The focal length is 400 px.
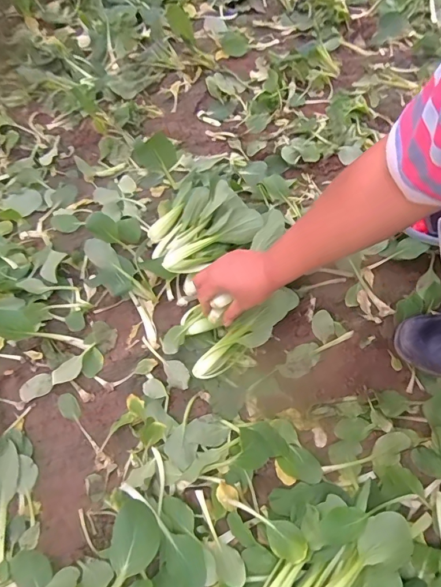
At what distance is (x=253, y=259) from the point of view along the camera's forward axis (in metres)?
0.525

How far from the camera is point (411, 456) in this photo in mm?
524

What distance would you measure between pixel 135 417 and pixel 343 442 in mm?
310

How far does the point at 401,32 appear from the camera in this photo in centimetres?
99.7

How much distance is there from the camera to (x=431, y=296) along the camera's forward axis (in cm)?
63.9

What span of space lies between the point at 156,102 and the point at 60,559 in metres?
0.883

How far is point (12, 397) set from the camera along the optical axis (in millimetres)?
642

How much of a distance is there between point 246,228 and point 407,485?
458mm

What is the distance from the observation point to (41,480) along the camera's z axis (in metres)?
0.573

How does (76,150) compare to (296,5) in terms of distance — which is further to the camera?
(296,5)

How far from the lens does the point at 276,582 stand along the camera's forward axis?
446mm

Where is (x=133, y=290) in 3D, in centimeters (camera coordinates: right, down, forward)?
(-14.4, -0.1, 69.3)

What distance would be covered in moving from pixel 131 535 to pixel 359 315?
18.10 inches

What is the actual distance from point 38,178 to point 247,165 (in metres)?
0.429

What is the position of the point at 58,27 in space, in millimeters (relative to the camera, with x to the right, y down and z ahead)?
(-398, -651, 1104)

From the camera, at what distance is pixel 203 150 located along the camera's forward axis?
880mm

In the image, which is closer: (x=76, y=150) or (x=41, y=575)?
(x=41, y=575)

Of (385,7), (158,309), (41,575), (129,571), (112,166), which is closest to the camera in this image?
(129,571)

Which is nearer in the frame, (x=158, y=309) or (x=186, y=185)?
(x=158, y=309)

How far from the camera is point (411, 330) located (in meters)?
0.605

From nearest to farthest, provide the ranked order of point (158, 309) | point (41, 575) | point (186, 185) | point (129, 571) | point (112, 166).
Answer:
point (129, 571) < point (41, 575) < point (158, 309) < point (186, 185) < point (112, 166)

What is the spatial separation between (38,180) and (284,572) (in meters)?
0.833

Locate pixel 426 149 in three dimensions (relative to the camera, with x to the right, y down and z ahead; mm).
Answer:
(154, -106, 303)
